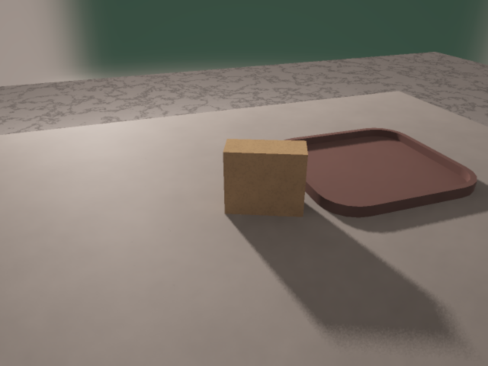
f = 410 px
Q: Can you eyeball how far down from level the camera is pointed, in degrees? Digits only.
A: 28
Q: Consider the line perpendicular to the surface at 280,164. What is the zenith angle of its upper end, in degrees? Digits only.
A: 90
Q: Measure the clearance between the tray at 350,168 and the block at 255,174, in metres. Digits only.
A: 0.013
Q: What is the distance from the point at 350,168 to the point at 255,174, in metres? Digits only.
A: 0.173
